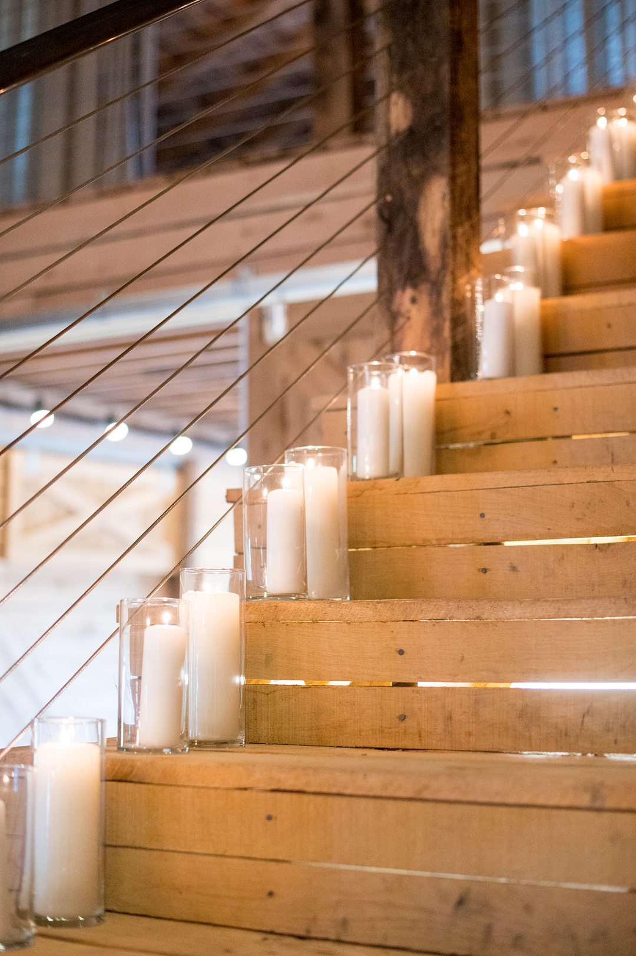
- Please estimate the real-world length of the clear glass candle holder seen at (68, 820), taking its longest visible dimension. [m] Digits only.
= 0.25
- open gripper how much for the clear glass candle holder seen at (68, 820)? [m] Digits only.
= 0.08
